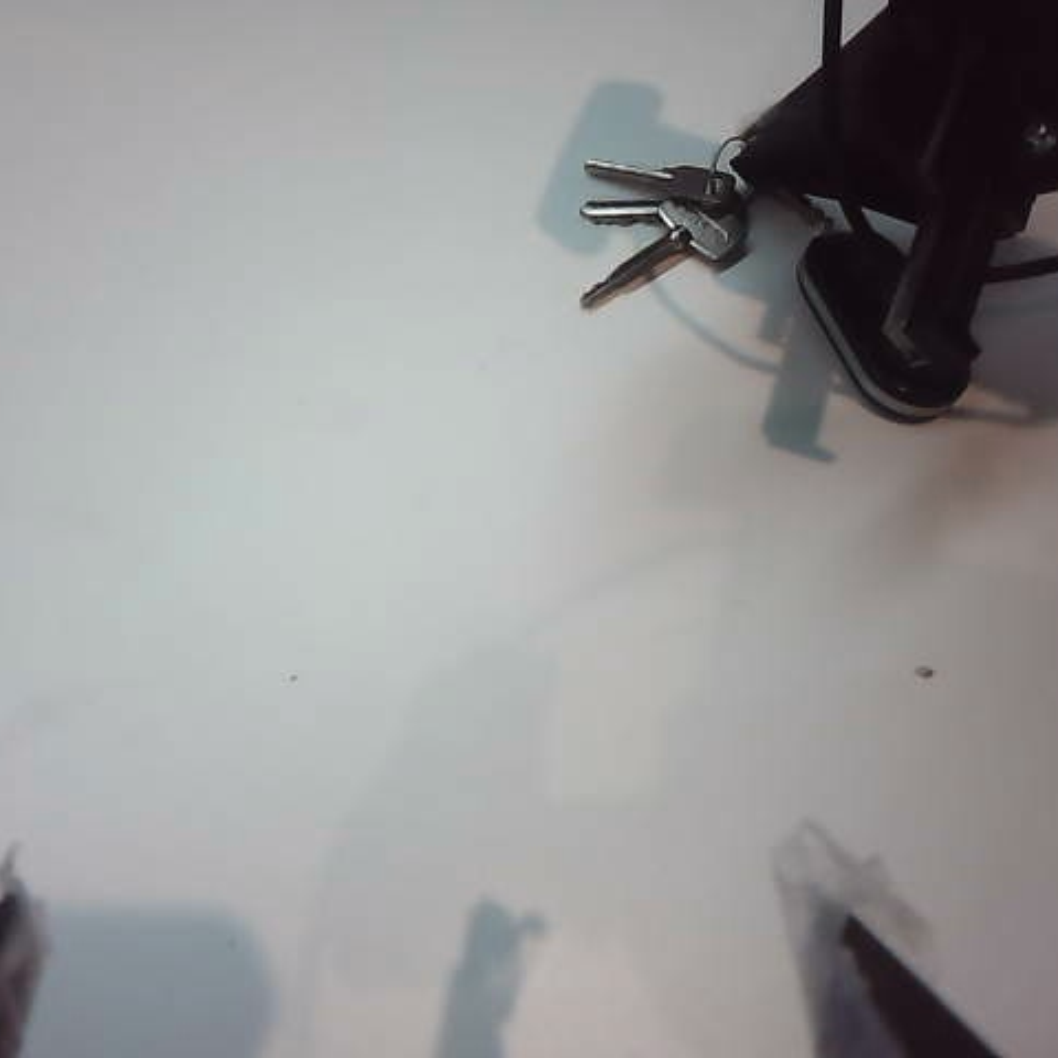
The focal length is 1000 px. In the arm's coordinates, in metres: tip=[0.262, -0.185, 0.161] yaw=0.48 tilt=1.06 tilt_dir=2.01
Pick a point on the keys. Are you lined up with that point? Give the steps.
Keys: pixel (668, 221)
Going straight down, the gripper lands at: (416, 1048)
Error right in the image ≈ 0.065 m
Error up in the image ≈ 0.237 m
Image right, in the arm's axes = (cos(yaw), sin(yaw)) = (cos(0.48), sin(0.48)) = (0.887, 0.462)
Image up, in the arm's axes = (-sin(yaw), cos(yaw)) = (-0.462, 0.887)
Move = error right * image right + error up * image up = 0.065 * (0.887, 0.462) + 0.237 * (-0.462, 0.887) = (-0.052, 0.240) m
Target = tip + move = (0.262, -0.185) + (-0.052, 0.240) = (0.210, 0.055) m
Distance to move = sqrt((-0.052)^2 + 0.240^2) = 0.246 m
Lined up (within 0.02 m)? 0.246 >= 0.02, so no
